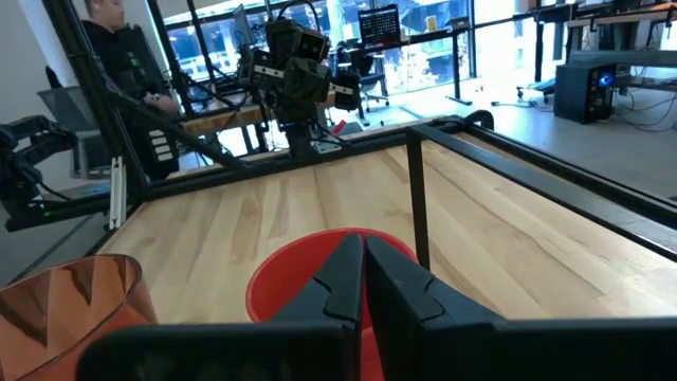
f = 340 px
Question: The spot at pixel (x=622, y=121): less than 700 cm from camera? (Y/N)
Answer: Y

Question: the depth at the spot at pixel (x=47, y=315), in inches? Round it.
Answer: 8 in

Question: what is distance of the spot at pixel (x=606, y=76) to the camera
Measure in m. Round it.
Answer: 3.07 m

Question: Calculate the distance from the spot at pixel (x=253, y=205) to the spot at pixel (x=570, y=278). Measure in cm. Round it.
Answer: 47 cm

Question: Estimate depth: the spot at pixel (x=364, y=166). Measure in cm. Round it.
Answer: 69 cm

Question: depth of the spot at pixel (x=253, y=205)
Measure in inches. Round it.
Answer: 24 in

